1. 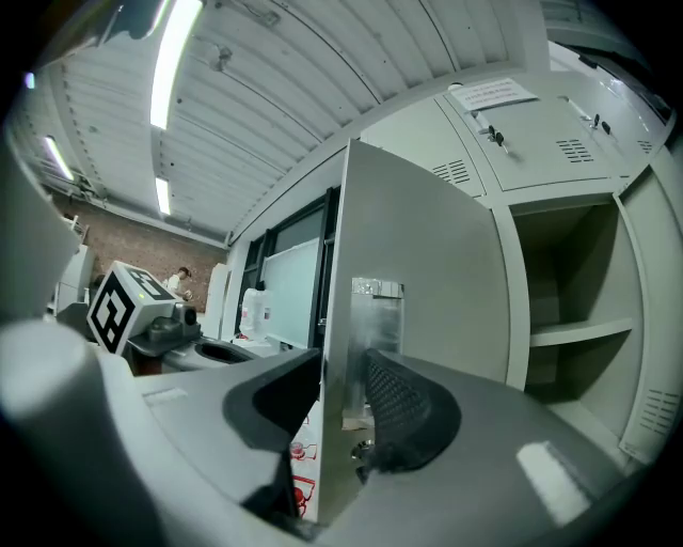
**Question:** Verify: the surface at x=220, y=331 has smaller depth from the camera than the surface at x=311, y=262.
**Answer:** No.

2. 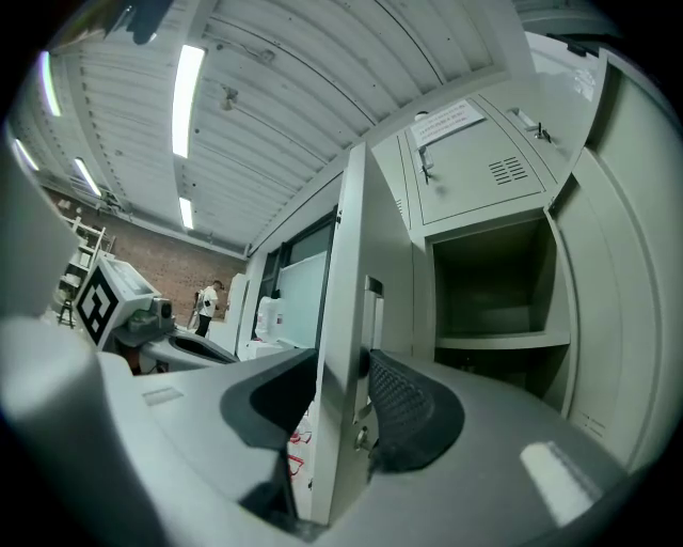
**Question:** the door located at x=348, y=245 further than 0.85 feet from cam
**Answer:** No.

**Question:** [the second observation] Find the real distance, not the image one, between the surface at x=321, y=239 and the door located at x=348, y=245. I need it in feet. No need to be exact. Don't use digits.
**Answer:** Eight feet.

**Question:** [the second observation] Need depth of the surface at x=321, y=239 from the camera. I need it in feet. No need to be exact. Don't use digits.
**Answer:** Eight feet.

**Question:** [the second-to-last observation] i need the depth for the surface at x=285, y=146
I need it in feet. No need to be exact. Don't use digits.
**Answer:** Five feet.

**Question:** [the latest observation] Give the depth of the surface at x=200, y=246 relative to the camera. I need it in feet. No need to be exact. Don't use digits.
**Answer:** Twelve feet.

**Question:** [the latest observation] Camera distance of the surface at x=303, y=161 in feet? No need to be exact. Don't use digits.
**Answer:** Six feet.

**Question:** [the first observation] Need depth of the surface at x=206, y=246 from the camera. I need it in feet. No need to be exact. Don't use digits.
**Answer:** Eleven feet.

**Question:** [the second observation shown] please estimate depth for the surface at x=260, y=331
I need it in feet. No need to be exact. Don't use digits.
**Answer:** Five feet.

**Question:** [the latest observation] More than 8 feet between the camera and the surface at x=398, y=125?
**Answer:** No.

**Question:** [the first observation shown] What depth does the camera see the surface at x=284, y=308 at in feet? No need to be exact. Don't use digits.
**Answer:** Seven feet.

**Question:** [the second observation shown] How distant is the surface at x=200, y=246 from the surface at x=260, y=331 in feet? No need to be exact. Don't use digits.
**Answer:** Thirteen feet.

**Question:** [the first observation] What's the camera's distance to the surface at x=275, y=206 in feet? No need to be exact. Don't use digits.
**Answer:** Eight feet.

